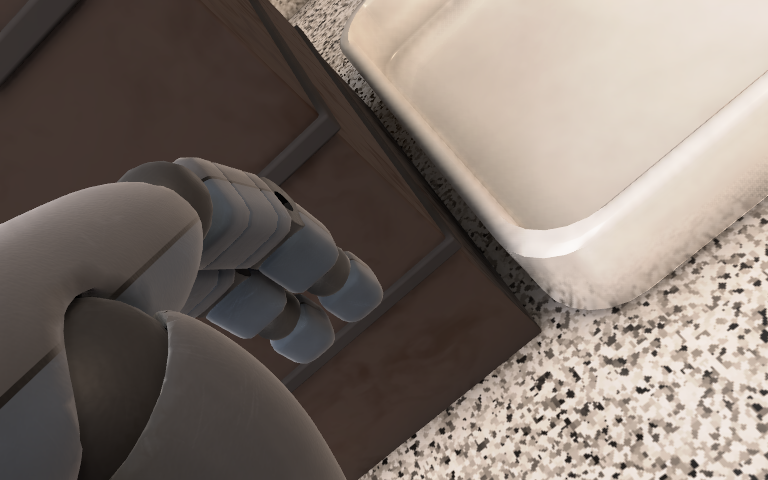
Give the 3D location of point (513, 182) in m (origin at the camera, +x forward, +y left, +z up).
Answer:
(0.555, -0.113, 0.050)

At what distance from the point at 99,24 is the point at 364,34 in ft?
1.71

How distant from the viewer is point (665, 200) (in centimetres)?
39.1

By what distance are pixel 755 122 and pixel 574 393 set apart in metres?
0.21

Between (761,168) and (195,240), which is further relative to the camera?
(761,168)

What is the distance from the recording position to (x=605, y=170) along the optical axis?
0.50m

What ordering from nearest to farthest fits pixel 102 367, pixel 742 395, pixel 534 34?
pixel 102 367 < pixel 742 395 < pixel 534 34

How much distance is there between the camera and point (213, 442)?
69 mm

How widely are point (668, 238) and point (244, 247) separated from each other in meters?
0.35

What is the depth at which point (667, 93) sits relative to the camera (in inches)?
19.87

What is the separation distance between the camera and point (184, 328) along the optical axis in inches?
2.94

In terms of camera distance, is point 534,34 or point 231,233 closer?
point 231,233

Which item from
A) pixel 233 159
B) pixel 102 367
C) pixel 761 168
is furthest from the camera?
pixel 761 168

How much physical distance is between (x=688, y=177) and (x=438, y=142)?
0.20 metres

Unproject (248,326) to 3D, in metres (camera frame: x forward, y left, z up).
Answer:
(0.166, 0.036, -0.023)

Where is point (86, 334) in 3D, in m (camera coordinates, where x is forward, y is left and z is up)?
(0.067, 0.031, -0.010)

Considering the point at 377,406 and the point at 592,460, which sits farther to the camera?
the point at 377,406

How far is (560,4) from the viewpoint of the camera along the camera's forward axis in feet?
2.10

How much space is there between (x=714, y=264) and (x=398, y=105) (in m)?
0.30

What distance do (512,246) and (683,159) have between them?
4.59 inches

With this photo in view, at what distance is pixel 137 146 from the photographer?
0.944 feet

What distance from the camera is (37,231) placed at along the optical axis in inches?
3.00

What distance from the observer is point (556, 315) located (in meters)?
0.48
